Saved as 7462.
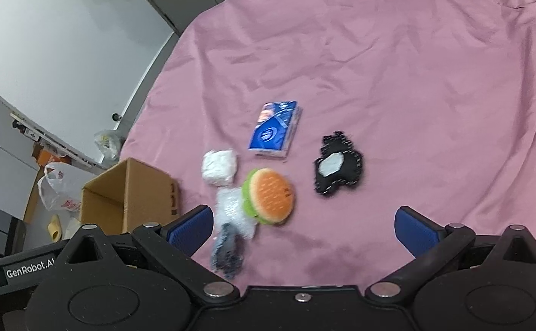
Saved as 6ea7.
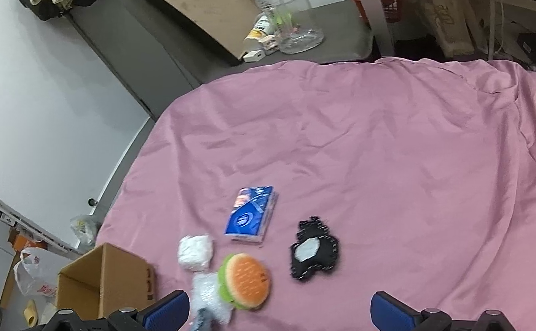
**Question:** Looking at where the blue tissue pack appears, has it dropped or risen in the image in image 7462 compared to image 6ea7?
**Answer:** risen

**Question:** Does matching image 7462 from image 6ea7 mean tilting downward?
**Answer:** yes

